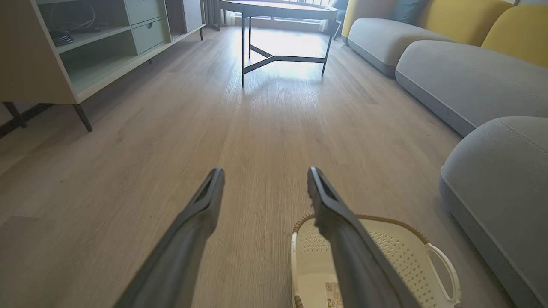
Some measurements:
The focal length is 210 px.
Looking through the camera, the surface at (397, 85) is about 159.9 cm away.
From the lens, the surface at (146, 204) is about 64.9 cm away.
The distance between the lens and the surface at (232, 109) is 115.2 cm.
Seen from the camera, the surface at (352, 232) lies at a depth of 6.8 cm.
The estimated depth of the surface at (252, 81) from the camera is 148.8 cm.
The surface at (78, 193) lies at roughly 66.7 cm from the camera.
The distance between the lens and the surface at (149, 57) is 129.3 cm.
